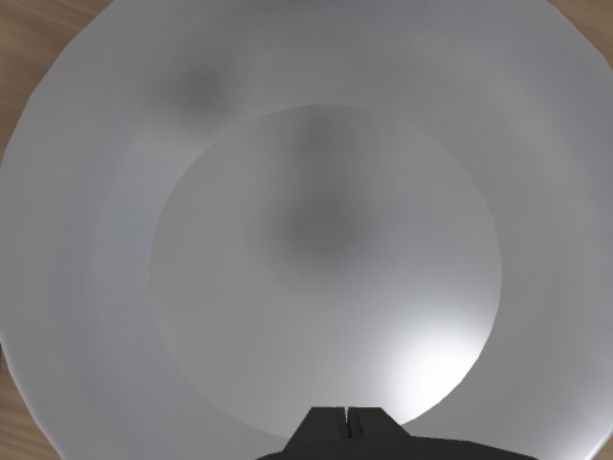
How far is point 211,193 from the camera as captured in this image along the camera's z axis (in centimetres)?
19.1

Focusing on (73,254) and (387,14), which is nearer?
(387,14)

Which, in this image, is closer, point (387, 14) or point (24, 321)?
point (387, 14)

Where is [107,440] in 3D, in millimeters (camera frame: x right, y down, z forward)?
(-85, 90, 200)

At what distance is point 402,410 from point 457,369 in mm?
31

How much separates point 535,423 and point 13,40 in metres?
0.265

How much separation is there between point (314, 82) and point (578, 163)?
0.342 feet

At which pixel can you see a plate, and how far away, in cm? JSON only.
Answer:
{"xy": [313, 228], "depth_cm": 19.4}

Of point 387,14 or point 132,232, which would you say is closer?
point 387,14

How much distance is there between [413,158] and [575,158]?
5.9cm

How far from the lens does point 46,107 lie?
16.7cm

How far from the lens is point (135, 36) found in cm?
16.4

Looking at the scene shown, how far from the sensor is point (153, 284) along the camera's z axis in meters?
0.199

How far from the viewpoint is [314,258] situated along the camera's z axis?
0.196 meters

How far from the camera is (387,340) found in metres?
0.204

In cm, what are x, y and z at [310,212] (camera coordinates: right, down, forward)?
(0.2, -0.7, 19.2)

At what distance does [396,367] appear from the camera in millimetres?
206

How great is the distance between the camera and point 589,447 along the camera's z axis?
19.2 cm
